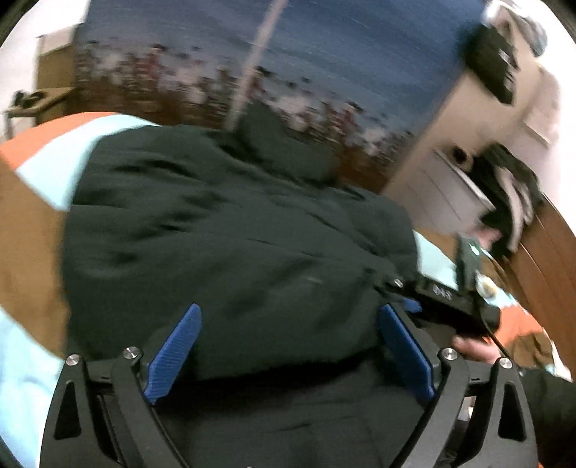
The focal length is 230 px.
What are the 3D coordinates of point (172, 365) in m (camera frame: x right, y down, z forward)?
(-0.047, 0.053, 0.075)

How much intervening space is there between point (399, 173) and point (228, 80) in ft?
3.069

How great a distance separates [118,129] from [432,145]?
125.8 cm

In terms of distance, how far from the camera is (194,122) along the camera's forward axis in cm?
71.7

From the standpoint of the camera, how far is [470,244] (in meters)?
0.208

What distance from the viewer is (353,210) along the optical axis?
36.3 centimetres

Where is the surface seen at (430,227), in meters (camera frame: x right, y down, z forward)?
(0.689, -0.033, 0.985)

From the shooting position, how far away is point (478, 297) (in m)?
0.170

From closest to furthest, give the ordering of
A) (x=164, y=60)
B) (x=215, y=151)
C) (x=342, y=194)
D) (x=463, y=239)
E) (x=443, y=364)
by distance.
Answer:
(x=443, y=364), (x=463, y=239), (x=215, y=151), (x=342, y=194), (x=164, y=60)

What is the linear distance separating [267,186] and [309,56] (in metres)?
0.579

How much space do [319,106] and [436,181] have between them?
69.0 centimetres

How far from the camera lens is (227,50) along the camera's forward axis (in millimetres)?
544

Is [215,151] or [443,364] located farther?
[215,151]

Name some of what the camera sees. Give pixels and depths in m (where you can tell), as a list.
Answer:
- bedspread (25, 217)
- blue patterned cloth (325, 51): 0.585 m
- large dark padded jacket (226, 248)

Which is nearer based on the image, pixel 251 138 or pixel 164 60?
pixel 251 138

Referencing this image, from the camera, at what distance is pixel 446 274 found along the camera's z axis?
0.475m

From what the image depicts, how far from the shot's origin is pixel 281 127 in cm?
35.7

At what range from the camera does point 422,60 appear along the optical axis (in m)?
0.603
